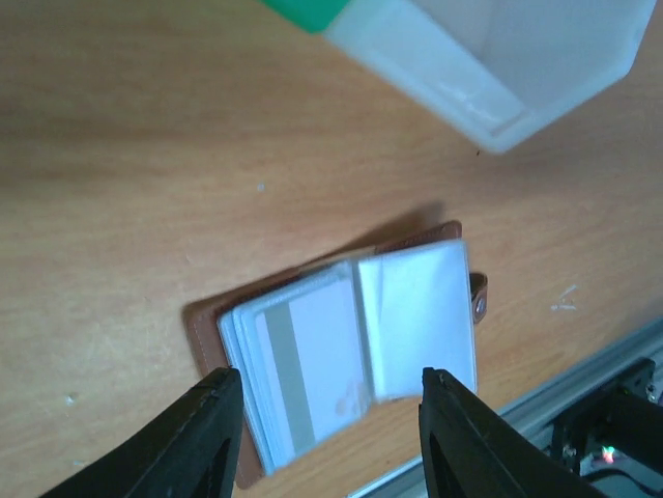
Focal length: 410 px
is the card holder at (201, 315) left of the jaws
(yes/no)
Answer: yes
Is the card holder at (201, 315) still farther away than 10 centimetres along the line the tool tip is pointing? (yes/no)
Answer: no
